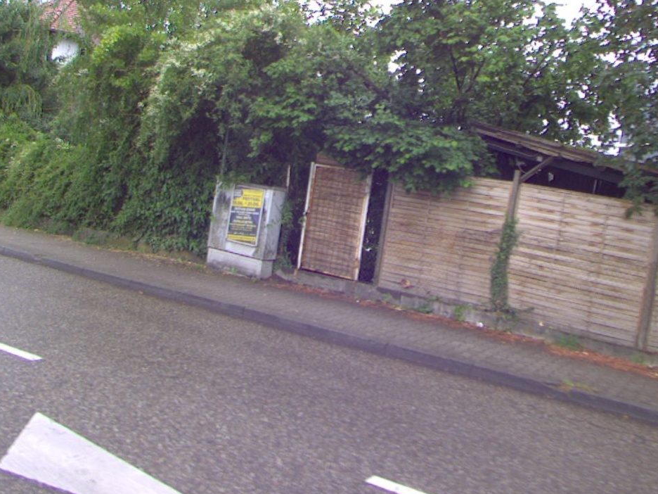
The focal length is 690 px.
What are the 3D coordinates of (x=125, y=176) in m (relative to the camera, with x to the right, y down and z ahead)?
(-3.73, -1.26, 12.80)

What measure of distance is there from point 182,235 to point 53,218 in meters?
3.07

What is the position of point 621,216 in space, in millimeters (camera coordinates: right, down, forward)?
(3745, -376, 8761)

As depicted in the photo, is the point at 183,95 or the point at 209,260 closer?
the point at 183,95

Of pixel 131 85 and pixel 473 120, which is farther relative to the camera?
pixel 131 85

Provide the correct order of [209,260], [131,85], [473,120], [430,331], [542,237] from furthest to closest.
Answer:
1. [131,85]
2. [209,260]
3. [473,120]
4. [542,237]
5. [430,331]

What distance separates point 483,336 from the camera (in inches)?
348

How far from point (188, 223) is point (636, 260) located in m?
7.02

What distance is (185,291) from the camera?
30.6ft

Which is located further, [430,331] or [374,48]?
[374,48]

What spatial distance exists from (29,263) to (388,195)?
5.56 m

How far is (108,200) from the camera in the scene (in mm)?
12867

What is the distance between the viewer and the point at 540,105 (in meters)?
12.1

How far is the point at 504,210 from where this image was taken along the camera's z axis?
373 inches

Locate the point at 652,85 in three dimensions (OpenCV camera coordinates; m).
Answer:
(3.87, -1.85, 8.08)

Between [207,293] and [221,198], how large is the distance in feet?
7.82

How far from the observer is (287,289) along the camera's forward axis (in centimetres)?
1045

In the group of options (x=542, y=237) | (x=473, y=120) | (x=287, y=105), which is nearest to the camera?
(x=542, y=237)

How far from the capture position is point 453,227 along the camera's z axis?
32.3 ft

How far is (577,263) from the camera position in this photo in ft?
29.7

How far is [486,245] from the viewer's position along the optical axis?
378 inches

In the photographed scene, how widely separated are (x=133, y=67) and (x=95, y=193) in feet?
7.84

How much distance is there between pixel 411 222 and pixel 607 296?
287cm
